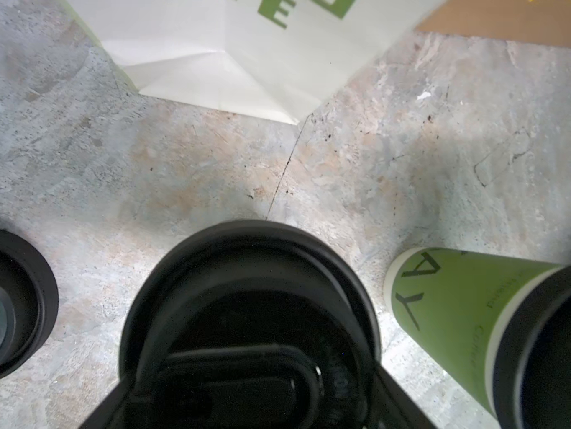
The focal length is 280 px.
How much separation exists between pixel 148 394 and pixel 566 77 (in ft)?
1.140

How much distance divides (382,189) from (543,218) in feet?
0.479

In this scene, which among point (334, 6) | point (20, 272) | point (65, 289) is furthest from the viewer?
point (65, 289)

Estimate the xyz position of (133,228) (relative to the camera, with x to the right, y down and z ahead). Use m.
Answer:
(-0.104, 0.009, 0.179)

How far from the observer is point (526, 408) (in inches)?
4.88

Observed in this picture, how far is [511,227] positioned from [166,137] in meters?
0.279

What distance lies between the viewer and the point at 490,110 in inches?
9.41

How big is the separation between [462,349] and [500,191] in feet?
0.499

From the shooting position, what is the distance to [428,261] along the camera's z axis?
19.9cm

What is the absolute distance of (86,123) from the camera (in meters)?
0.167

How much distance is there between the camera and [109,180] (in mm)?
173

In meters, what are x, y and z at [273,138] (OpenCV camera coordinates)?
(-0.010, -0.050, 0.198)

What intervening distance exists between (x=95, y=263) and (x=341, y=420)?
0.564ft

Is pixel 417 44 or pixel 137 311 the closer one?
pixel 137 311

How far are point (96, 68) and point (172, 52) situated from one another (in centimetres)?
8.1

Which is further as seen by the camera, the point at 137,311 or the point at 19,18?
the point at 19,18

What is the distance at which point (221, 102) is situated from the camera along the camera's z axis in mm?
179

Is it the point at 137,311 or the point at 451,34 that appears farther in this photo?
the point at 451,34

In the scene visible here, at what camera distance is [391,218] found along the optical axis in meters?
0.227

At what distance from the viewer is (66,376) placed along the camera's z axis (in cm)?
17.7

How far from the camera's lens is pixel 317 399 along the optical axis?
80 mm

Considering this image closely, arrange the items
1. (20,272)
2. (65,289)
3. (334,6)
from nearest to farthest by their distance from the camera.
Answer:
(334,6) → (20,272) → (65,289)

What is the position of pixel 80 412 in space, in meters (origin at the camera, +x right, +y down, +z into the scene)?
(-0.143, 0.129, 0.181)
